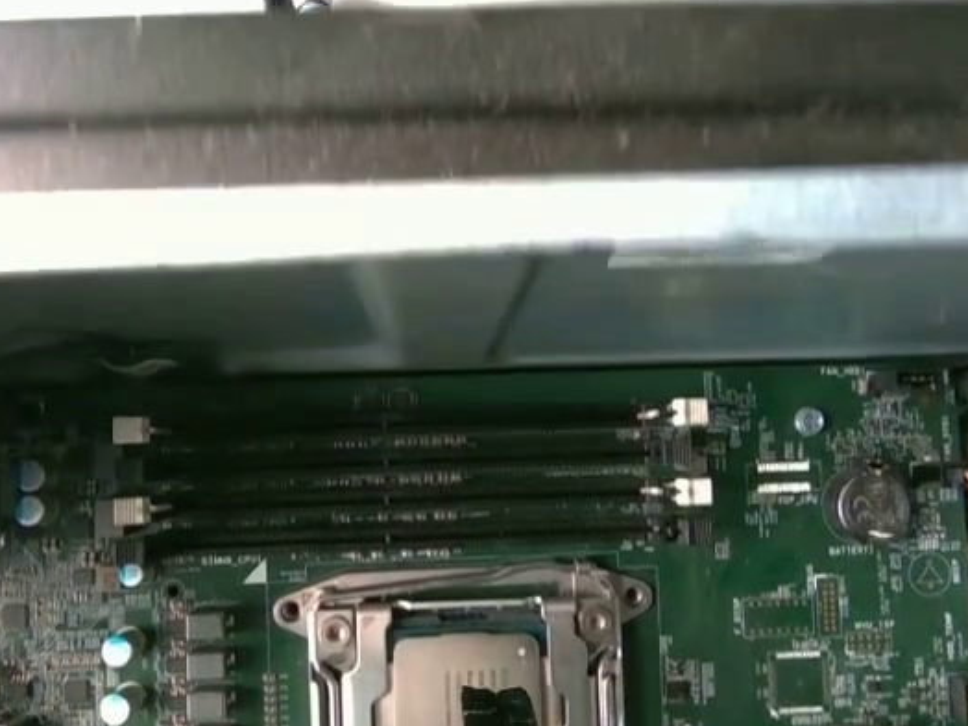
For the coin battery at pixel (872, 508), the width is 0.9 in.
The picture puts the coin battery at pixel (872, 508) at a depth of 7.8 in.
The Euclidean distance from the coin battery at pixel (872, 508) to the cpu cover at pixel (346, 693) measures 5.9 in.
